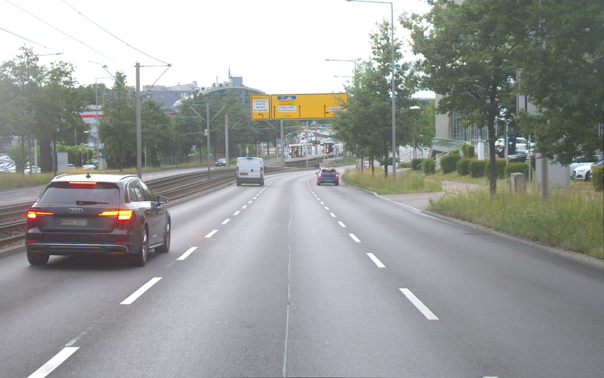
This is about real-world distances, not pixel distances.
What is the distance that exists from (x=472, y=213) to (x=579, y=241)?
12.6 m

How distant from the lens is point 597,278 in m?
15.4

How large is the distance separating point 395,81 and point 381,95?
3.53 metres

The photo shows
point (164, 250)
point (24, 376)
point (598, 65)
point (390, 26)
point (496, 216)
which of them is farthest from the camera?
point (390, 26)

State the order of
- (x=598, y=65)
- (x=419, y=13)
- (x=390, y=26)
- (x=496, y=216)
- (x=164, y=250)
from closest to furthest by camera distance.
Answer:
1. (x=164, y=250)
2. (x=598, y=65)
3. (x=496, y=216)
4. (x=419, y=13)
5. (x=390, y=26)

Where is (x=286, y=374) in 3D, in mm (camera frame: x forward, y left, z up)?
(8130, 101, -1414)

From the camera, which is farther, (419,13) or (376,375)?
(419,13)

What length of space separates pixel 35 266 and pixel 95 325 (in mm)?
5464

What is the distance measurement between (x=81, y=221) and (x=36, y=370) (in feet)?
22.8

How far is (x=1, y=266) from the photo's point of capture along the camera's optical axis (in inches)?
591

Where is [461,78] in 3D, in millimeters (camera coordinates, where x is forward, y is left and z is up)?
(32074, -4792, 3140)

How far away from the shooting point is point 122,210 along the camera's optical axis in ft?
49.7

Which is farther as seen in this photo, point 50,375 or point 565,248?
point 565,248

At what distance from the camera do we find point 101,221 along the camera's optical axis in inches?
597

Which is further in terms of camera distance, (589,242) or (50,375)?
(589,242)

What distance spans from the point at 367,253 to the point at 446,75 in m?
13.6

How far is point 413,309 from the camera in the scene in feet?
39.1

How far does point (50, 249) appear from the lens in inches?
589

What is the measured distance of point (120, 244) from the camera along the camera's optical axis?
49.2ft

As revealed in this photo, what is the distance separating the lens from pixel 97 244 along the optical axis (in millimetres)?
14977

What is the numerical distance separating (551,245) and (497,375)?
12.9m

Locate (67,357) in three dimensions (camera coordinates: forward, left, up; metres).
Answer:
(8.74, 1.88, -1.39)

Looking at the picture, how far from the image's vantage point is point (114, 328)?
10403 millimetres
